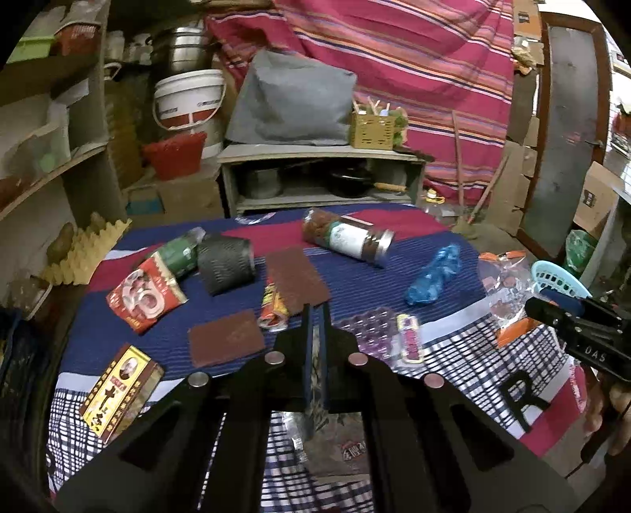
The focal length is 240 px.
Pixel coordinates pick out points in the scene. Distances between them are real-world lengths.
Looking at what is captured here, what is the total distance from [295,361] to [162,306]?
27.9 centimetres

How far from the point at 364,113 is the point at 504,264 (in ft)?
2.492

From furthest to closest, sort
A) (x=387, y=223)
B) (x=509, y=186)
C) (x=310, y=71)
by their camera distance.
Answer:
(x=509, y=186) > (x=310, y=71) > (x=387, y=223)

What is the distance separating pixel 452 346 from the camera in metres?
0.244

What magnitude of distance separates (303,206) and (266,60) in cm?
59.1

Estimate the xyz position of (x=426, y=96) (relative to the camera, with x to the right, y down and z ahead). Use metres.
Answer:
(0.606, -0.848, 1.036)

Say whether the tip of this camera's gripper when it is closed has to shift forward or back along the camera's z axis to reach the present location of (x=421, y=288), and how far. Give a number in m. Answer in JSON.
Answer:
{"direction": "forward", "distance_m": 0.151}

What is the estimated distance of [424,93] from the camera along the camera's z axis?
1.022 metres

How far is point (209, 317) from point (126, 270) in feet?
0.697

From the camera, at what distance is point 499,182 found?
1.397 metres

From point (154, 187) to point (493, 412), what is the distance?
899 millimetres

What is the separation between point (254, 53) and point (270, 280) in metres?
1.108

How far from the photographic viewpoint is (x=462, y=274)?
0.343 meters

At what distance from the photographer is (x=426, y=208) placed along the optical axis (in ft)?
3.834

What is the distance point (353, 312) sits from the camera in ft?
0.972

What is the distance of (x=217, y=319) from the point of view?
282 millimetres

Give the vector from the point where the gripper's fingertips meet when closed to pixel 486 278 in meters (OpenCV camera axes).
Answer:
(0.182, -0.007, 0.081)

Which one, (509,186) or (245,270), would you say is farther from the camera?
(509,186)

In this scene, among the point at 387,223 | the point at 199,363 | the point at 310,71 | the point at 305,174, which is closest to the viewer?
the point at 199,363

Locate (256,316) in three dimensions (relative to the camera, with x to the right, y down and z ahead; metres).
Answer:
(-0.073, 0.080, 0.288)

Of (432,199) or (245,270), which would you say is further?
(432,199)

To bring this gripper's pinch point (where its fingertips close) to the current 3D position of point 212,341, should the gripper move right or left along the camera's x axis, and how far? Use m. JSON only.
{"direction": "left", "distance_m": 0.111}

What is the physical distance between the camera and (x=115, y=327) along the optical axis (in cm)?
24.6

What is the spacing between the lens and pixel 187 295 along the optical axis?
31.1 centimetres

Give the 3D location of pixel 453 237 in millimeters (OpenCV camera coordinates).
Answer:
(274, -28, 430)

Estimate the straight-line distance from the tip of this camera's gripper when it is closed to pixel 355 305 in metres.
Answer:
0.186

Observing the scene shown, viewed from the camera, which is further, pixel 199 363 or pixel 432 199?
pixel 432 199
